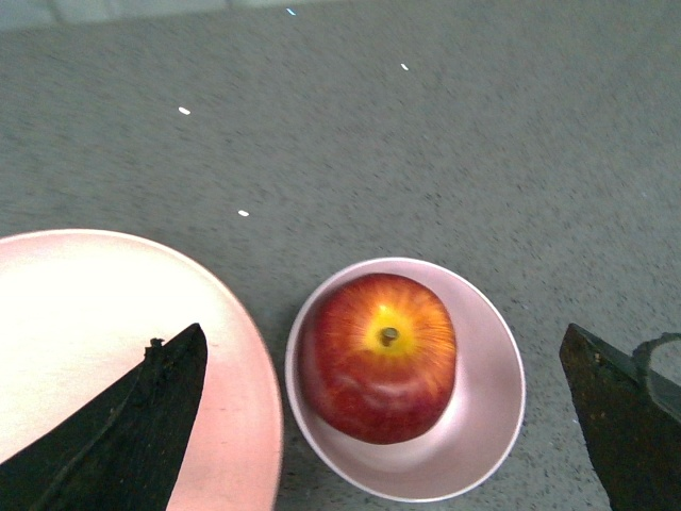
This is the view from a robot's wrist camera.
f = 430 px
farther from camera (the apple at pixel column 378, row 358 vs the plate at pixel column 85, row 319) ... The plate
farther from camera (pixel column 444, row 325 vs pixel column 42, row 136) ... Pixel column 42, row 136
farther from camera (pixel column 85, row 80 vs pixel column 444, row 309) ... Pixel column 85, row 80
